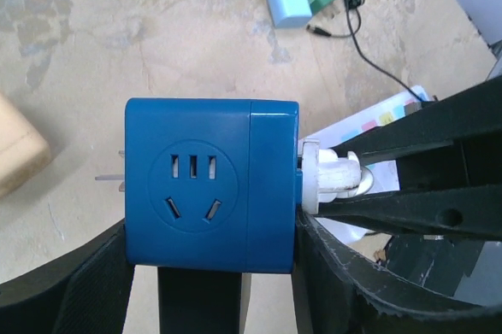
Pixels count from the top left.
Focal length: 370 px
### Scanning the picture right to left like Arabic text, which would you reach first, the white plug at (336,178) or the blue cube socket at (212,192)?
the white plug

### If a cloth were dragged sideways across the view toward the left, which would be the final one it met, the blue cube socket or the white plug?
the blue cube socket

